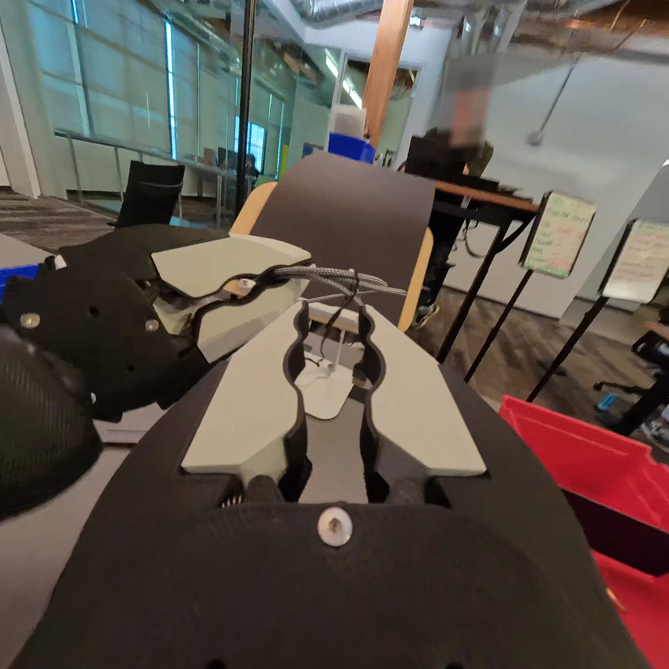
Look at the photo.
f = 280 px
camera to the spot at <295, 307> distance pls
around 125 mm
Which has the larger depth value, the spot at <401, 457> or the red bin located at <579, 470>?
the red bin located at <579, 470>
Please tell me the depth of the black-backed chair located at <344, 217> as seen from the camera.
around 504 mm
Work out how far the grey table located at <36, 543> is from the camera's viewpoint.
around 258 mm
